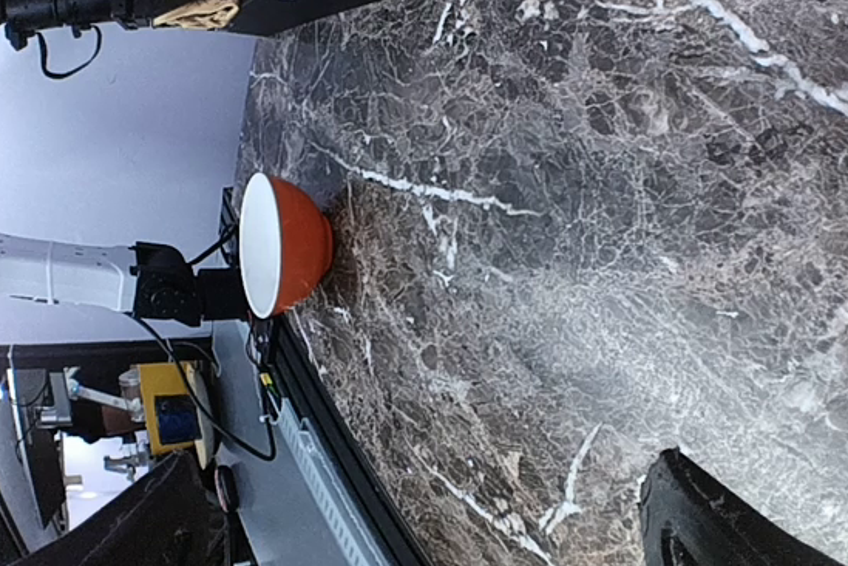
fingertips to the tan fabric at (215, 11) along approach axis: 39.7cm
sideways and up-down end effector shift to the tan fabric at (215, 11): left: 18.6cm / up: 7.3cm
